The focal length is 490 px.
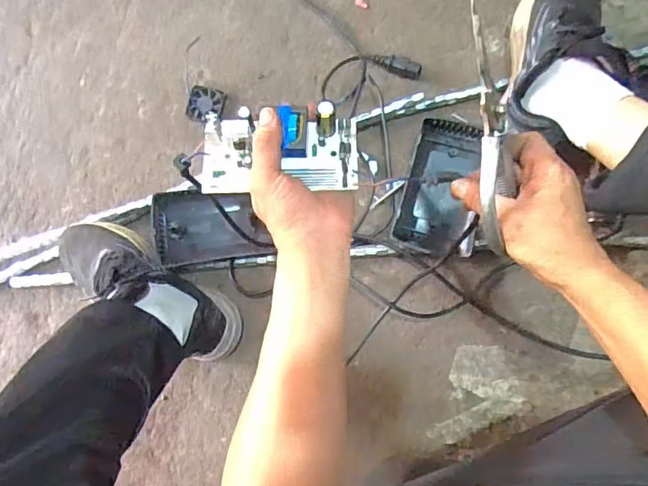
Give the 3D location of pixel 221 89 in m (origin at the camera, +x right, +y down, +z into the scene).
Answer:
(-0.152, -0.227, 0.718)

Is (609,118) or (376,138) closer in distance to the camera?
(609,118)

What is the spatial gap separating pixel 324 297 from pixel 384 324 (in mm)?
283

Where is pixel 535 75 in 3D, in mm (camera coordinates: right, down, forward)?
(246, -196, 582)

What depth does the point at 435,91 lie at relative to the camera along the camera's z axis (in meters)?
0.696

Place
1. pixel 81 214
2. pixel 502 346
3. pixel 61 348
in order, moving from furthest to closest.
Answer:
pixel 81 214
pixel 502 346
pixel 61 348

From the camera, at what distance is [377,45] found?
707mm

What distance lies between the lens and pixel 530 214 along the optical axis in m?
0.382

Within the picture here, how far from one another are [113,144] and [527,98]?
56.4 cm

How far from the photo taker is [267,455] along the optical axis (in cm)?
34.0

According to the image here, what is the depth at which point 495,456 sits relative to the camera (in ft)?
1.468

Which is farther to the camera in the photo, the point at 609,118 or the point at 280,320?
the point at 609,118

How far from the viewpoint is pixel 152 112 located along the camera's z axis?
710 mm

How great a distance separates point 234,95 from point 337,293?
0.439 meters

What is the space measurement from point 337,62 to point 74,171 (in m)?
0.414

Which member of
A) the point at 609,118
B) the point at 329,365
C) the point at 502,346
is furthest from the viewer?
the point at 502,346

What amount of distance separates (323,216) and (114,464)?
27.6 cm

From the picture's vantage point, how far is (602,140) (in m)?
0.527

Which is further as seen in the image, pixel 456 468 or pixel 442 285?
pixel 442 285

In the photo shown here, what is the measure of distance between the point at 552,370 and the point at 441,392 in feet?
0.457

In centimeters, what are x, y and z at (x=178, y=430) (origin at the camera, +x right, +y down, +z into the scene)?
(-19.4, 24.9, 64.7)

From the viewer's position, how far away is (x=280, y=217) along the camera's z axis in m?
0.379

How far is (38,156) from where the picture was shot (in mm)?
711
